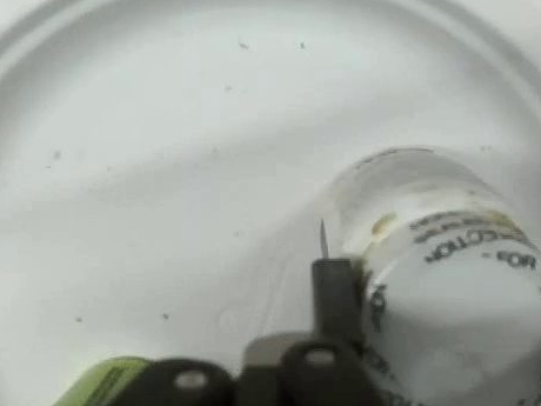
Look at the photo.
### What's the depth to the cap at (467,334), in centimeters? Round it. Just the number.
16

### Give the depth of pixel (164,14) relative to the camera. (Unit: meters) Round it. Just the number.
0.21

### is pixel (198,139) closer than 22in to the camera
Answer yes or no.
yes

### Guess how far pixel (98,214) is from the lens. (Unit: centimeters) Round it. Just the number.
23

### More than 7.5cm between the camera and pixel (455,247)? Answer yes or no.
yes

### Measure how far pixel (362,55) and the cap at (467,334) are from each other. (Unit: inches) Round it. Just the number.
3

